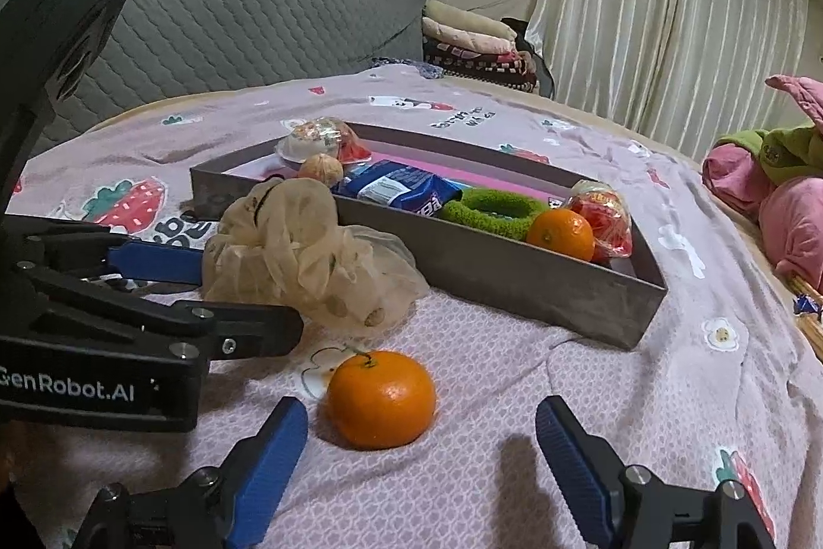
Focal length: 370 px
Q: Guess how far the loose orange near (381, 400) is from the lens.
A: Somewhere near 4.4 inches.
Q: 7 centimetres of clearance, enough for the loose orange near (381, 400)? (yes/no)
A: Yes
